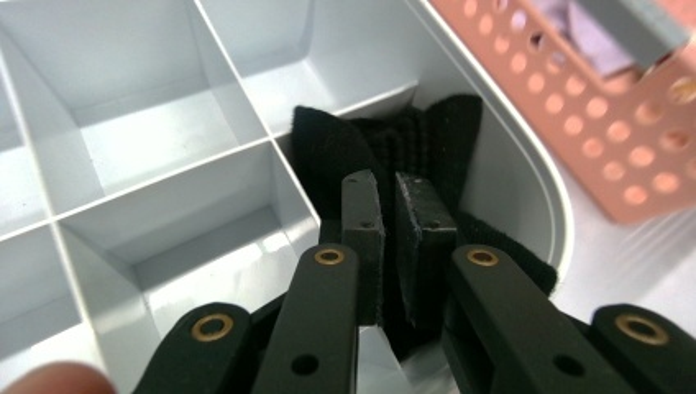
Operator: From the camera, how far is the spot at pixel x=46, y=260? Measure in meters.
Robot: roughly 0.104 metres
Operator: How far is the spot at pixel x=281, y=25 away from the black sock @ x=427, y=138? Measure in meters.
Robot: roughly 0.110 metres
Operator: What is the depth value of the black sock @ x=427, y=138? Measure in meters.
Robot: roughly 0.114 metres
